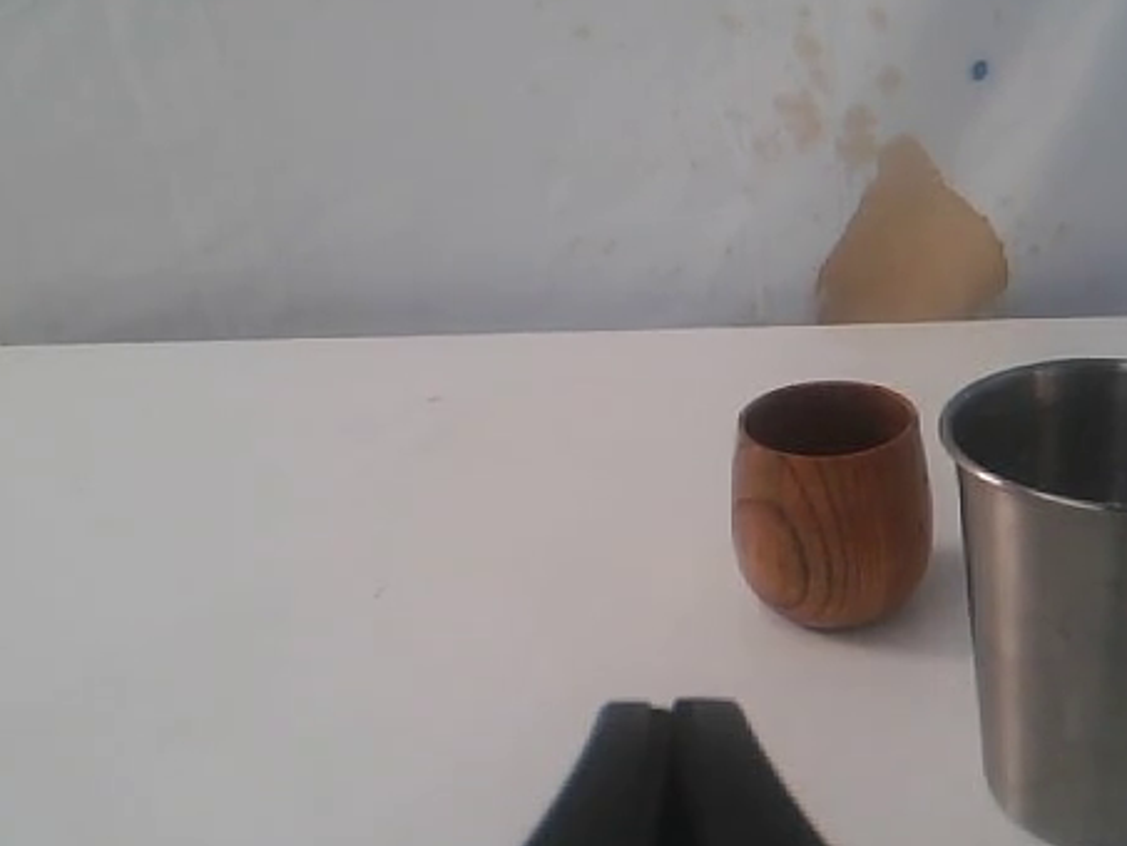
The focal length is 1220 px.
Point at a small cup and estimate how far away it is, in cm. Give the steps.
Pixel: (832, 511)
Edges: (832, 381), (832, 628)
Apparent size = 628 - 381 = 247 px
Actual size ≈ 8.8 cm
Depth = focal length × actual size / apparent size = 1220 × 8.8 / 247 = 43.5 cm
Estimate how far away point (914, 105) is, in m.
0.690
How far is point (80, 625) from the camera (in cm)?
49.1
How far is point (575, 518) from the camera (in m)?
0.536
